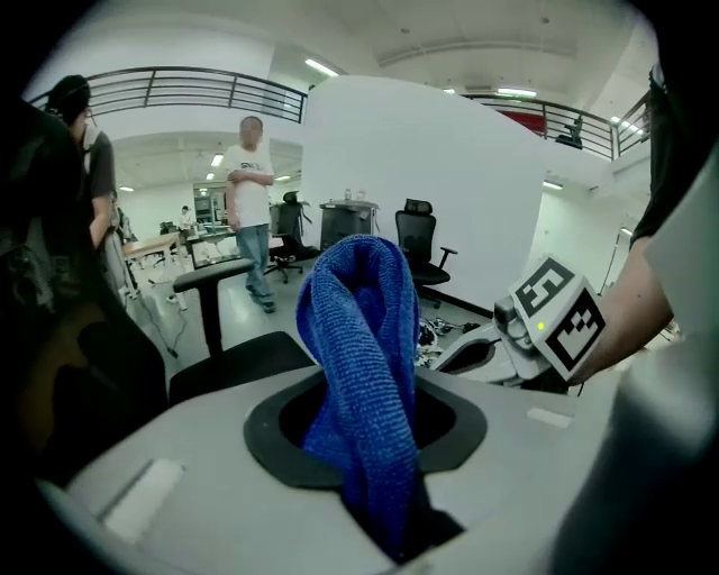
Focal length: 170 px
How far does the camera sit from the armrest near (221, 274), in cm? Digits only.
39.9
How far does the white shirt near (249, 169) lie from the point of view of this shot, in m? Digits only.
1.147
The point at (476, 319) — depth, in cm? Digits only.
166.4
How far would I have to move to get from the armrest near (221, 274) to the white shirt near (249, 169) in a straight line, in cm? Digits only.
134.8
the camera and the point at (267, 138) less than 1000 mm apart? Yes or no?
no
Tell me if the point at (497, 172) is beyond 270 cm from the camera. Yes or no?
no
